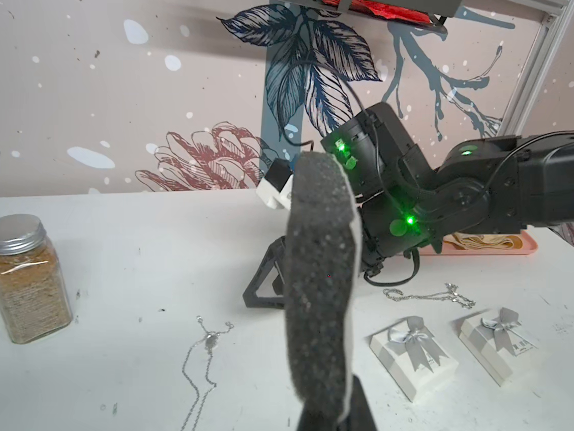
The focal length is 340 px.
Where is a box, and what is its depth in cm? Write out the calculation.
Position in the image: (417, 362)
Edge pixels: (390, 373), (435, 340)
Size in the image = sqrt((435 - 390)^2 + (373 - 340)^2) = 56 px
Physical size: about 6.9 cm
Depth = focal length * physical size / size in the image = 340 * 6.9 / 56 = 41.9 cm
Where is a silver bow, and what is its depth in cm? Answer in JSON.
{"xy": [505, 322], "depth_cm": 44.6}
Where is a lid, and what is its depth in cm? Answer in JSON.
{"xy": [14, 233], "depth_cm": 30.7}
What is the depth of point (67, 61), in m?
0.493
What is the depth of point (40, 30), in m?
0.464
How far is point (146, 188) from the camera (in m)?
0.620
